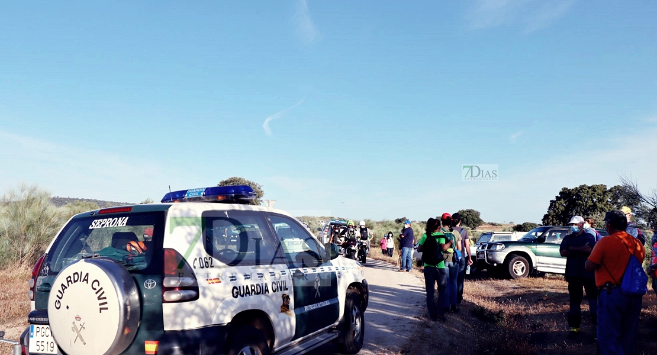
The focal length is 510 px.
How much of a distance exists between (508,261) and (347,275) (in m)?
11.0

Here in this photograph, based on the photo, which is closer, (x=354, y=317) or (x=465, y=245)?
(x=354, y=317)

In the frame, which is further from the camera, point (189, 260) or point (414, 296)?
point (414, 296)

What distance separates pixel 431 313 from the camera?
30.0 feet

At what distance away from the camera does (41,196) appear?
15.2m

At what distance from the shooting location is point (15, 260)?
1296 cm

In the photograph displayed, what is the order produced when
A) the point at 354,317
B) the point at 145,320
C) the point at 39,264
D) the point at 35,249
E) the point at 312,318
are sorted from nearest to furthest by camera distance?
1. the point at 145,320
2. the point at 39,264
3. the point at 312,318
4. the point at 354,317
5. the point at 35,249

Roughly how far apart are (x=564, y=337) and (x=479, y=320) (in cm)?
202

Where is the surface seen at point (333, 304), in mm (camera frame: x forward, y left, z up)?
(6320, -63, -1582)

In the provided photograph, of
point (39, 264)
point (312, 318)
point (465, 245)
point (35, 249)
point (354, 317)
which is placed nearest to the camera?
point (39, 264)

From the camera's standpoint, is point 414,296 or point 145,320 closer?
point 145,320

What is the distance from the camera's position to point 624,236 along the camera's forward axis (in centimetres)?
577

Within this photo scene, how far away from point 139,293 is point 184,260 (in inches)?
16.3

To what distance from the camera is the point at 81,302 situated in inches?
152

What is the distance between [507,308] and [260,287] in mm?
7846

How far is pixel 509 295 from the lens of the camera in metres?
13.1

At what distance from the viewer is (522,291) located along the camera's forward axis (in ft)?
43.7

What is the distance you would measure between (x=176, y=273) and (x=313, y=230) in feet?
93.9

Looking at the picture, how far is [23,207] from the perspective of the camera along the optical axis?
14.3 metres

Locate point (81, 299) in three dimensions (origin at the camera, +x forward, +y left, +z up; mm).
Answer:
(3855, 1878, -925)

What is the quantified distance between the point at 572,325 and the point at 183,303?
6277mm

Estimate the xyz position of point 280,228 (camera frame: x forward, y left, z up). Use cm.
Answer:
(574, 54, -58)

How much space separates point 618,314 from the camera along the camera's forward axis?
570 centimetres
